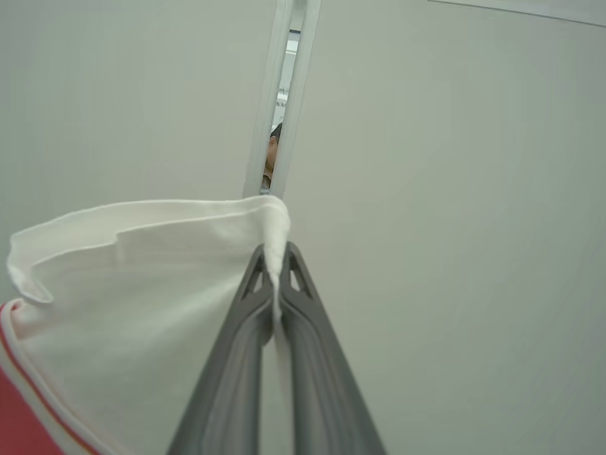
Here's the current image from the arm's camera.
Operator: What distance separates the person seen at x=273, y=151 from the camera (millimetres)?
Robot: Around 689 millimetres.
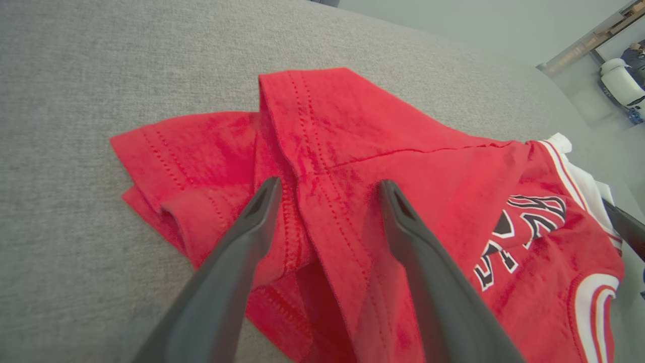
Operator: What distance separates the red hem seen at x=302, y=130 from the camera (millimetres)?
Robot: Around 102 millimetres.
